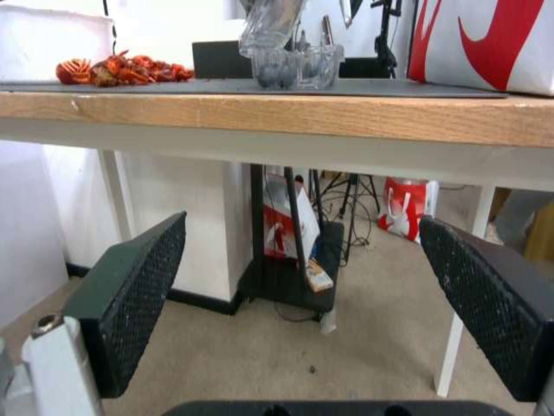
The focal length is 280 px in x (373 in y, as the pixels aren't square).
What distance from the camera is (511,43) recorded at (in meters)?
0.240

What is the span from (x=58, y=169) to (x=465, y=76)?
1.597m

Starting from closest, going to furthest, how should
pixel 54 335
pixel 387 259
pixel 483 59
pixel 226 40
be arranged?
pixel 54 335 < pixel 483 59 < pixel 226 40 < pixel 387 259

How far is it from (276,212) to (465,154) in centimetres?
107.0

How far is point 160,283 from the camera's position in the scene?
9.5 cm

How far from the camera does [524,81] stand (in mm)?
232

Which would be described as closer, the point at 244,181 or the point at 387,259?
the point at 244,181

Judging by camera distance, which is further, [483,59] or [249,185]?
[249,185]

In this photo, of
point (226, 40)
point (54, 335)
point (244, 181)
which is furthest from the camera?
point (244, 181)

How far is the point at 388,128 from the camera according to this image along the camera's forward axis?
0.218 m

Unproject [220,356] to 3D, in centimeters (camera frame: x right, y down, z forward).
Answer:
(-21.7, 41.7, 107.4)

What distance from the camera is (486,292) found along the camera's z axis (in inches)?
3.32

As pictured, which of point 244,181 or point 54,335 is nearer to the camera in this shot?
point 54,335

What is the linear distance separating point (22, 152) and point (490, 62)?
158.8 cm

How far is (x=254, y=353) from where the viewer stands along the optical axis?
1.077 metres

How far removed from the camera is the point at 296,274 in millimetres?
1326

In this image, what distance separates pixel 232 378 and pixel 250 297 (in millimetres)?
308

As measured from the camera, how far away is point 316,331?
1.152 metres

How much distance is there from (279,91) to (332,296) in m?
1.018

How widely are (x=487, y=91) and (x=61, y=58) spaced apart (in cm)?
62.9

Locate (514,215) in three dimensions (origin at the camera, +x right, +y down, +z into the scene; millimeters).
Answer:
(1483, 19, 1734)

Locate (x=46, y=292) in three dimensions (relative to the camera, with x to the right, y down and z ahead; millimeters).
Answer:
(-1127, 296, 1362)

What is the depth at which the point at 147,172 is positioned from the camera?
45.40 inches
